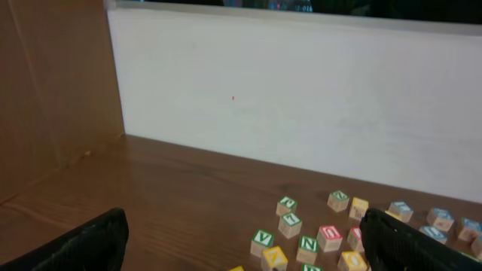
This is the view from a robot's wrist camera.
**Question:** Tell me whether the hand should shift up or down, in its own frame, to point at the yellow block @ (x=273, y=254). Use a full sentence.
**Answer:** In the gripper's own frame, pointing straight at the yellow block @ (x=273, y=254) requires the gripper to move down.

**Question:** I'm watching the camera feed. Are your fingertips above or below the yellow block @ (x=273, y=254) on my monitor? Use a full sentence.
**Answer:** In the image, the fingertips are above the yellow block @ (x=273, y=254).

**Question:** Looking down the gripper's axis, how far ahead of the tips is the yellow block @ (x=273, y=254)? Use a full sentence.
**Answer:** Along where the gripper points, the separation between its tips and the yellow block @ (x=273, y=254) is 18.7 cm.

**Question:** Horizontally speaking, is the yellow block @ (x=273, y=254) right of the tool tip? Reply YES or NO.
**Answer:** YES.

